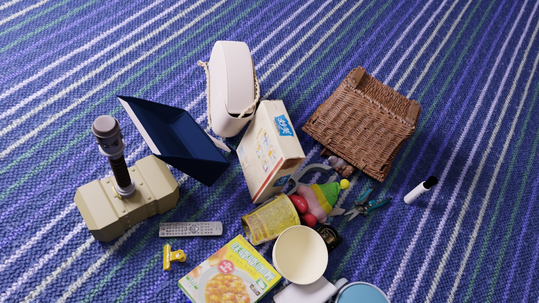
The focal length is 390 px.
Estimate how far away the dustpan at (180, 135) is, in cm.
87.2
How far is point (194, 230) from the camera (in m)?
0.841
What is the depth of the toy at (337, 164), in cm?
100.8
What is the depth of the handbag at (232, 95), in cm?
91.9
